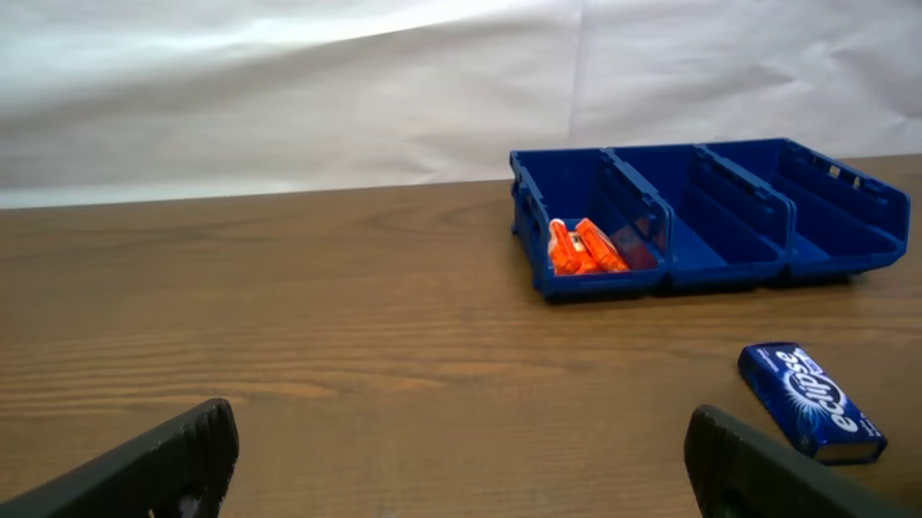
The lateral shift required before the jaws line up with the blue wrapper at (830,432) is 20.1 centimeters right.
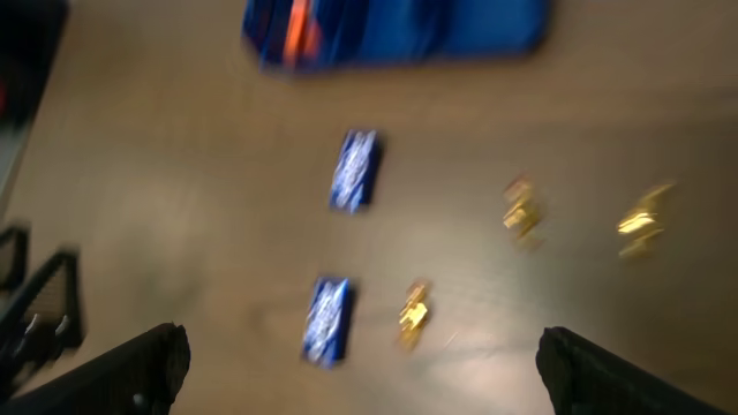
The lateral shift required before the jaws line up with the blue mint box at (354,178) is 1.7 centimeters left.
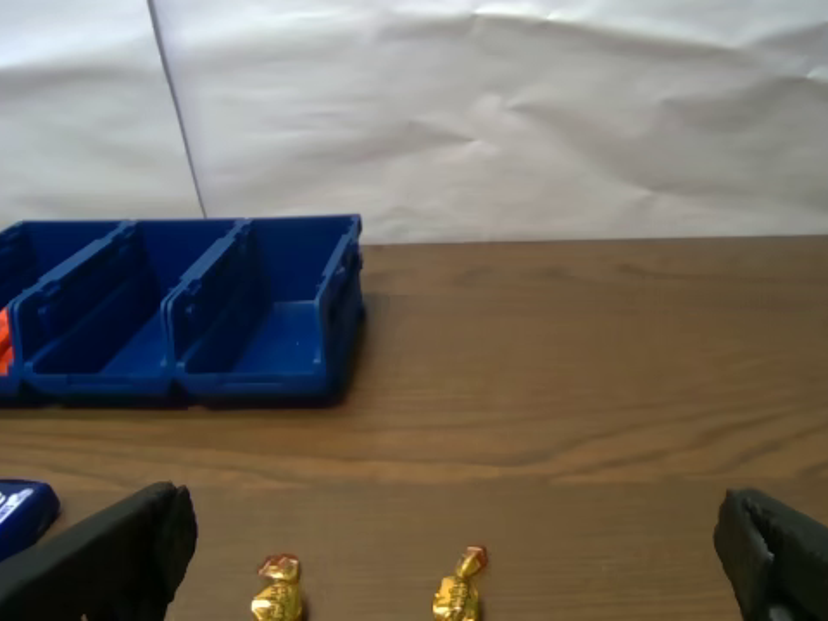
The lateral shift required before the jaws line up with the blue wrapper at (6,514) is 22.9 centimeters left.
